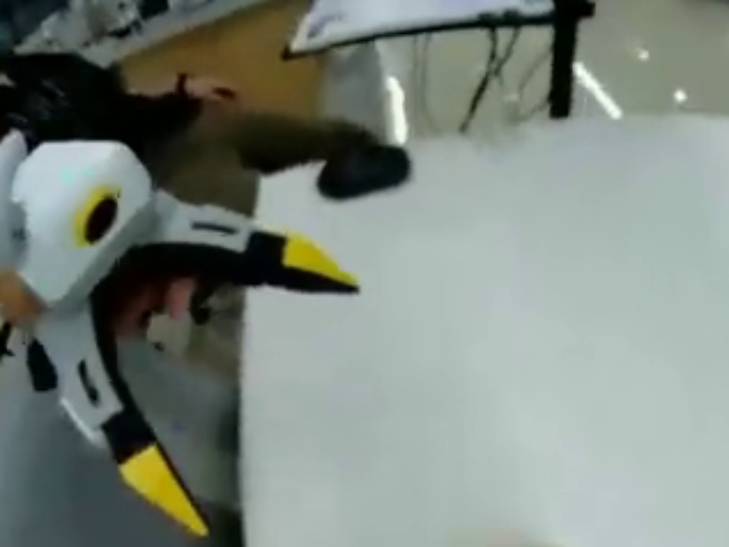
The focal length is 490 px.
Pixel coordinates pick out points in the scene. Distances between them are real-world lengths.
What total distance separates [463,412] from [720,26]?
179.38 inches

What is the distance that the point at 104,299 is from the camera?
9.49 inches

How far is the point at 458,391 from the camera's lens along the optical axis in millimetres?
326

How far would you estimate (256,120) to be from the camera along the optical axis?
3.304 ft

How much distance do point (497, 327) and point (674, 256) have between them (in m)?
0.181

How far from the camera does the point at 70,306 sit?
21.2cm

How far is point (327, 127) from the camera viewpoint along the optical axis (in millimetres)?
1053

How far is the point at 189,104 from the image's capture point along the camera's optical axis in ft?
3.264

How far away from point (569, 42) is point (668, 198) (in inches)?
11.87

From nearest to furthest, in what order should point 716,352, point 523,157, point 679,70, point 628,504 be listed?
point 628,504, point 716,352, point 523,157, point 679,70

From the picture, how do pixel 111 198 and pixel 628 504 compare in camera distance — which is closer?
pixel 111 198

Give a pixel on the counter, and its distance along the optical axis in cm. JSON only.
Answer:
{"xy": [633, 290], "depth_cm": 35.3}

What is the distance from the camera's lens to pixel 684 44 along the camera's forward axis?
2739mm

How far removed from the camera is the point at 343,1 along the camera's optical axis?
562 millimetres

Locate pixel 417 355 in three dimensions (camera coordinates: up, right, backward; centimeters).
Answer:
(-6.0, 3.9, -35.3)

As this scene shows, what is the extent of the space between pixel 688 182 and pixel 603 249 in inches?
6.42

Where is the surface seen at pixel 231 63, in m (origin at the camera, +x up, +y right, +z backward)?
(0.819, -0.535, -1.709)

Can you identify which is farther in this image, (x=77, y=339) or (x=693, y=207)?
(x=693, y=207)
